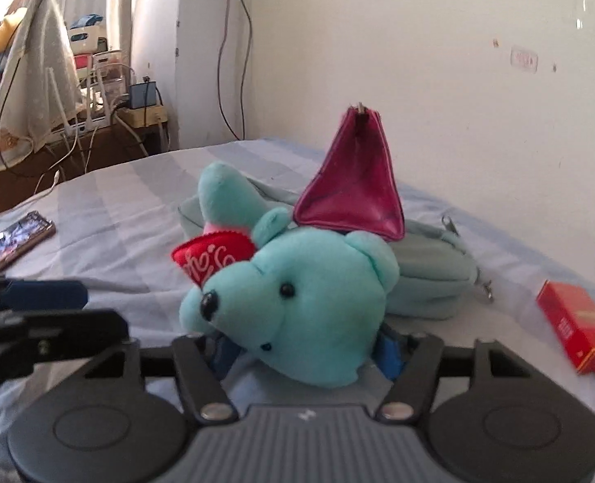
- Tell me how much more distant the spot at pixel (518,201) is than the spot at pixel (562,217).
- about 4.0cm
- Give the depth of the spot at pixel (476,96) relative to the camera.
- about 29.1cm
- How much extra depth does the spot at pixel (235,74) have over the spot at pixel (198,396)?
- about 52.9cm
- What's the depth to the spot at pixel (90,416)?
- about 4.6cm
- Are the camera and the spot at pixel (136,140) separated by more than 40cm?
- yes
